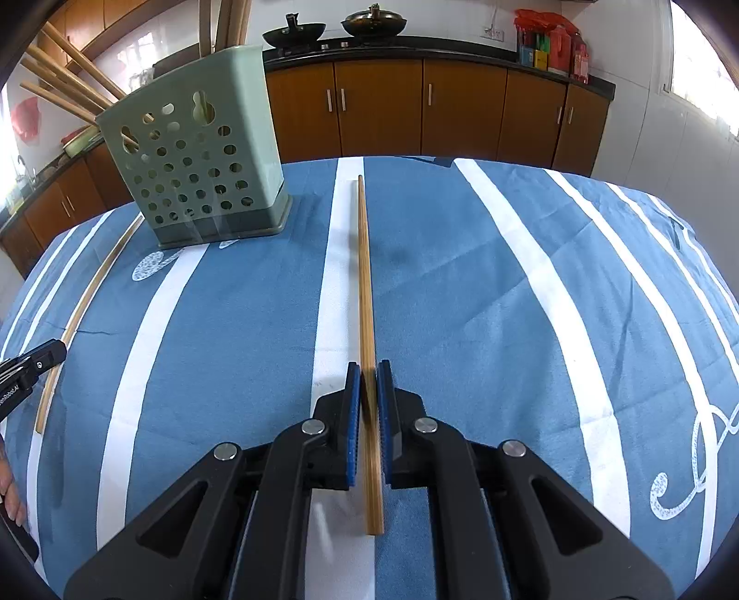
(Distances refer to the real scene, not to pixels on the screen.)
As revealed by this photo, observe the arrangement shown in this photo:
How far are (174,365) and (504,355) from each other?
184mm

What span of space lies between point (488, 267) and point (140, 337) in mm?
241

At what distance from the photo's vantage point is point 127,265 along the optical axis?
0.20 meters

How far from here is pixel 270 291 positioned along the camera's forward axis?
169 millimetres

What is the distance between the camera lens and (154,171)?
0.500 ft

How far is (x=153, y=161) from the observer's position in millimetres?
146

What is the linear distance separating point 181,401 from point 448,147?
1.44 metres

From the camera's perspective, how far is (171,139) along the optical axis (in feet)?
0.45

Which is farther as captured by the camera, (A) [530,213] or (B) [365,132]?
(B) [365,132]

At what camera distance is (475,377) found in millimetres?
127

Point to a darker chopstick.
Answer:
(365, 277)

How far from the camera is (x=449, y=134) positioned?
1162 mm

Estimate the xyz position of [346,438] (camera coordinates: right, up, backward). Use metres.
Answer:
(-0.006, -0.037, -0.070)

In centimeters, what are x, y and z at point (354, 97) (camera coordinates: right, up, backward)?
(-6.6, 87.4, -100.5)

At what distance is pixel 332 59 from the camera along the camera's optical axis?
862mm

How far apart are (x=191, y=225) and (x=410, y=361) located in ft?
0.65

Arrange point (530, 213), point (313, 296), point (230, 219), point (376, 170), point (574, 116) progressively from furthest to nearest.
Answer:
point (574, 116), point (376, 170), point (530, 213), point (230, 219), point (313, 296)

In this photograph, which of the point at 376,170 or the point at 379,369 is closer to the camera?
the point at 379,369
